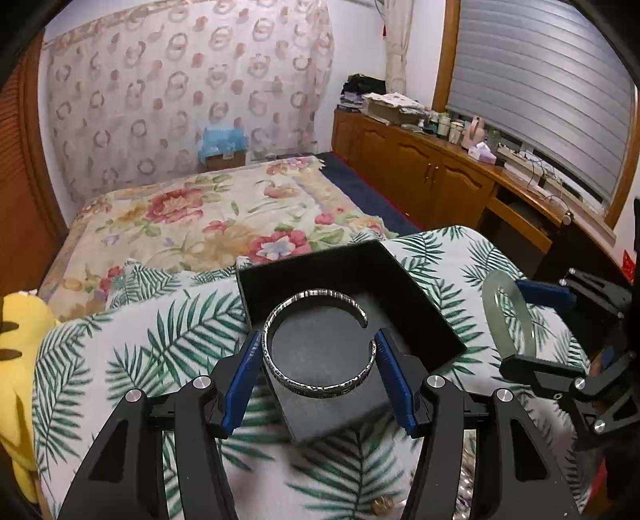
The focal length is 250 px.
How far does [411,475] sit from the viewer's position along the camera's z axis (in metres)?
0.124

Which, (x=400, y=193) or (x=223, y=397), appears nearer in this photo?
(x=223, y=397)

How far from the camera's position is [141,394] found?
0.199ft

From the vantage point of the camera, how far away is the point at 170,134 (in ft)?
4.410

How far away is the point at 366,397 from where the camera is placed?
165 mm

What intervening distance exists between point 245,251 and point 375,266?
21.17 inches

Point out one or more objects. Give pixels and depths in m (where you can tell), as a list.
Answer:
- black jewelry box (416, 296): 0.184 m
- silver open cuff bracelet (316, 390)
- bangle (495, 304)
- yellow plush toy (20, 332)
- floral bed (200, 216): 0.827 m

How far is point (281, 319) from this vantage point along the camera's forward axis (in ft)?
0.443

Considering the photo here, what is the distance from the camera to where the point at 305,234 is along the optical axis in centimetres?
76.9

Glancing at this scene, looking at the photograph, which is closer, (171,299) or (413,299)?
(413,299)

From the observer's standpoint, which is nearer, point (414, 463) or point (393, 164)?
point (414, 463)

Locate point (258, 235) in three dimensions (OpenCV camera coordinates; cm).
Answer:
(-19.3, -11.6, 75.5)

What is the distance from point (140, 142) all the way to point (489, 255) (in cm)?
204.2

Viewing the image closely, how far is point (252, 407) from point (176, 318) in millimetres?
110

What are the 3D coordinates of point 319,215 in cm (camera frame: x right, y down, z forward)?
(0.0, -20.2, 86.7)

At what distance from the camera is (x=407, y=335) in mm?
201

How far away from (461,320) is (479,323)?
26 millimetres

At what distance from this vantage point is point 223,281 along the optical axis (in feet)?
0.774
